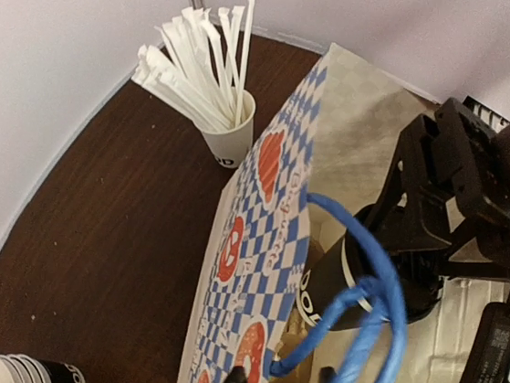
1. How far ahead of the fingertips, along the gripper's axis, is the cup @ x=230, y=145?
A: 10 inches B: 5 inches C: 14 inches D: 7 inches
C
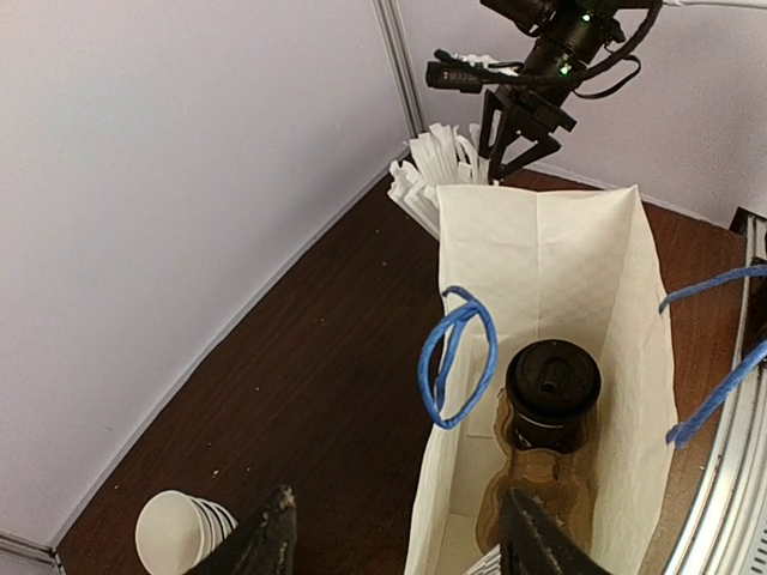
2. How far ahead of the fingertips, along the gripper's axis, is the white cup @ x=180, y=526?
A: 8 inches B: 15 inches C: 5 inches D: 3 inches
C
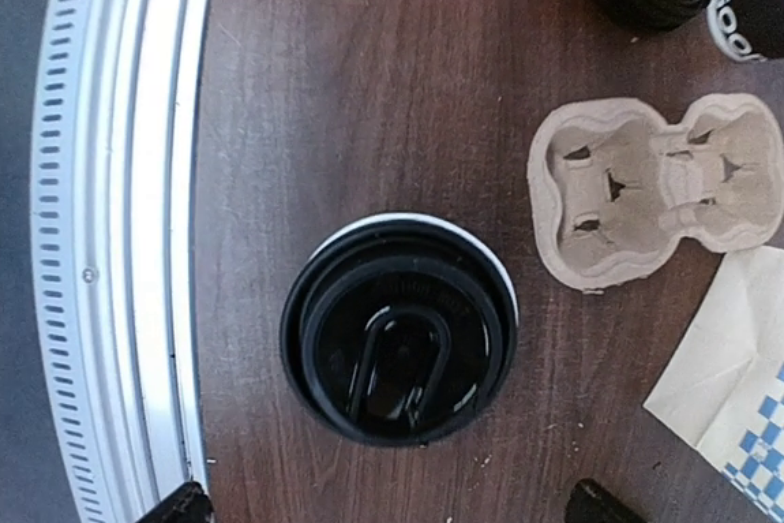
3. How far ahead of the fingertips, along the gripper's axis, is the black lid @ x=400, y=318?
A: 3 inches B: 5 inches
A
